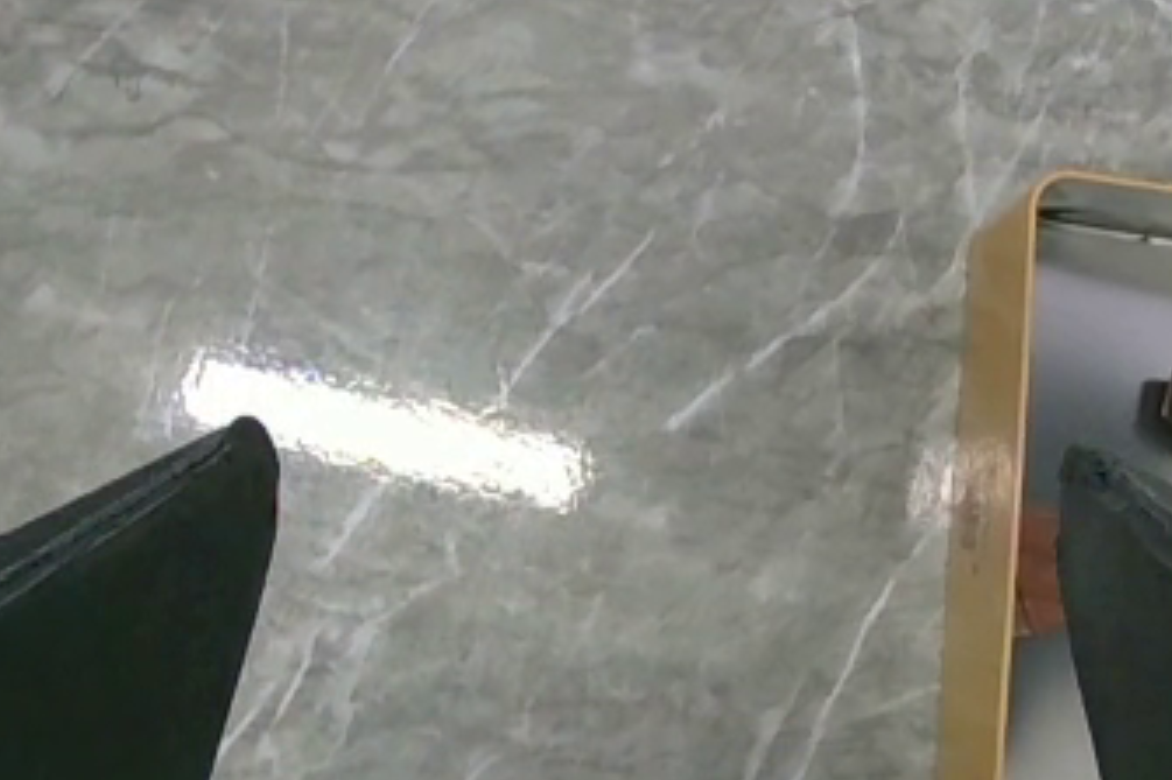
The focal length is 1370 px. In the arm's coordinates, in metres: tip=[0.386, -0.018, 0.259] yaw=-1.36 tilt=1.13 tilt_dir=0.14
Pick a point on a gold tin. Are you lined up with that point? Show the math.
Gold tin: at (974, 613)
Spot straight below the gripper: (555, 575)
Gap right in the picture ≈ 0.116 m
Gap up in the picture ≈ -0.009 m
Picture right, in the arm's axes = (cos(yaw), sin(yaw)) = (cos(-1.36), sin(-1.36)) = (0.209, -0.978)
Picture up, in the arm's axes = (-sin(yaw), cos(yaw)) = (0.978, 0.209)
Move = gap right * picture right + gap up * picture up = 0.116 * (0.209, -0.978) + (-0.009) * (0.978, 0.209) = (0.015, -0.115) m
Goal = tip + move = (0.386, -0.018) + (0.015, -0.115) = (0.401, -0.133) m
Length of the move = sqrt(0.015^2 + (-0.115)^2) = 0.116 m
Lined up (within 0.02 m)? 0.116 >= 0.02, so no
